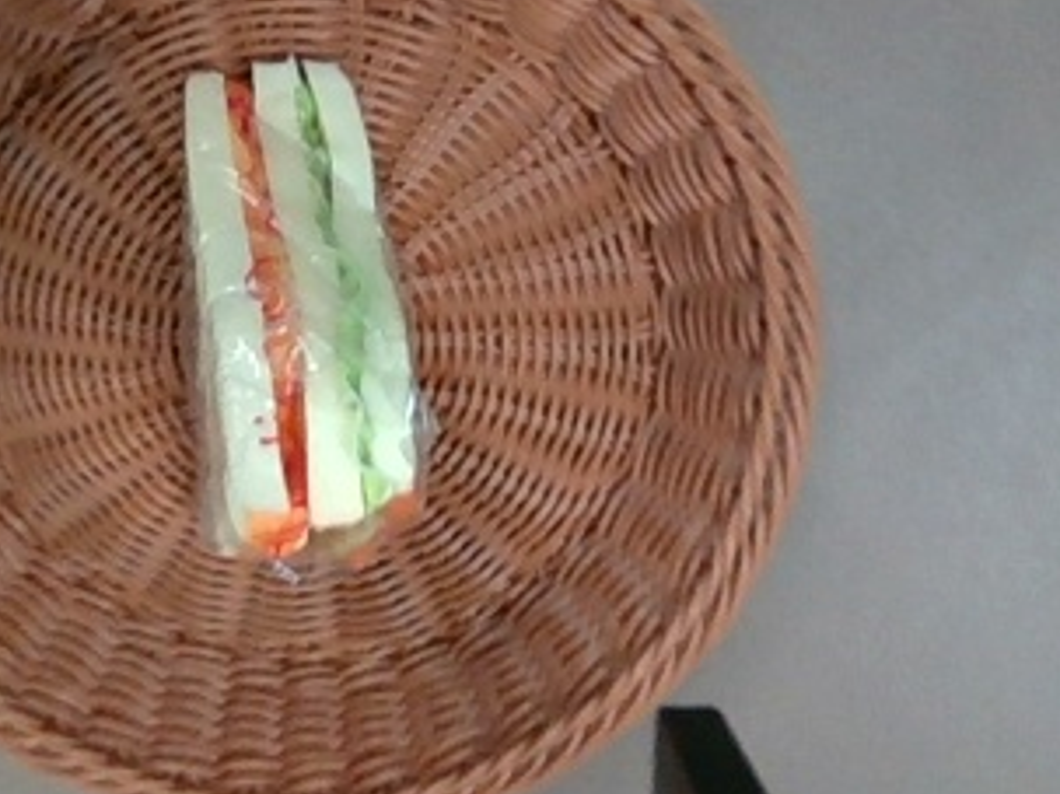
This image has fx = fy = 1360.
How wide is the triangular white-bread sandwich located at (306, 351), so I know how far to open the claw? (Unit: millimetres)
Roughly 49mm.
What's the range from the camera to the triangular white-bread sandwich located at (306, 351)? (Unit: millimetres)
Roughly 332mm.
